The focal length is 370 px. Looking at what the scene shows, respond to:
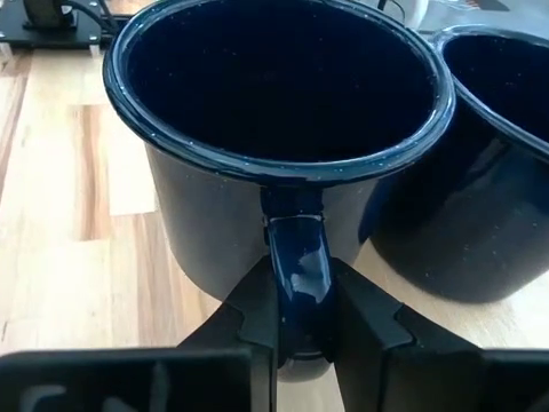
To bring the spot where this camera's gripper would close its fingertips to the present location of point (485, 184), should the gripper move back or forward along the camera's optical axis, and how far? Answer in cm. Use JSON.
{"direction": "forward", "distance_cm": 2.2}

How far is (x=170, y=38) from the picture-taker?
0.439 ft

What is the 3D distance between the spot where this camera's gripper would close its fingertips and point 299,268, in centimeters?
1.9

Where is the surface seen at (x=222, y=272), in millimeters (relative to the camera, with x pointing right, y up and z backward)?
(-18, -23, -127)

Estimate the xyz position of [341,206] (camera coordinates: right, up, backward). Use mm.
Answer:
(18, 0, -100)

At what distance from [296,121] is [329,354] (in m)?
0.111

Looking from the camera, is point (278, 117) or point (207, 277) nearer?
point (207, 277)

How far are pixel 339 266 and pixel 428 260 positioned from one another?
89 millimetres

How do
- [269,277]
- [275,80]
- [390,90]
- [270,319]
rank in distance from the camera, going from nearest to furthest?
[270,319] → [269,277] → [390,90] → [275,80]

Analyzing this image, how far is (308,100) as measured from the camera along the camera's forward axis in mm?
165

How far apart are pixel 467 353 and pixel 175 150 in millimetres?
70

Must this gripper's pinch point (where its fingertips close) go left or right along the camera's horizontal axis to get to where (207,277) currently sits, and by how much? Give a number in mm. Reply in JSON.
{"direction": "left", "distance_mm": 35}

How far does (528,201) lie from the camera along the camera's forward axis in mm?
127

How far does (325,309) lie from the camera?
9.0 centimetres

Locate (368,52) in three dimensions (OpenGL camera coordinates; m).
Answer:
(0.036, 0.059, -0.141)

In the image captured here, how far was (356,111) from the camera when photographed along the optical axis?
0.154m

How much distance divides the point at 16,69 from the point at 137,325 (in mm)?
387

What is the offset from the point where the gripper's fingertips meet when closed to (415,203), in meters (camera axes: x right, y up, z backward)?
(0.049, 0.020, -0.050)

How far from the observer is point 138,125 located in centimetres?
9.1

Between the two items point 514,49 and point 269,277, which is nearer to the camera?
point 269,277

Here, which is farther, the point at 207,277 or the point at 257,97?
the point at 257,97

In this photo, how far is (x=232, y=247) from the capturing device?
11.2 centimetres

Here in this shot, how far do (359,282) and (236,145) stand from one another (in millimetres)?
112

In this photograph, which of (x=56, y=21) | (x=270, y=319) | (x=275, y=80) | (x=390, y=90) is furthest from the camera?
(x=56, y=21)

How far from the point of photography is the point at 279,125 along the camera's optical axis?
176 mm

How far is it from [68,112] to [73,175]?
10.5cm

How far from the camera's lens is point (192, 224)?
112mm
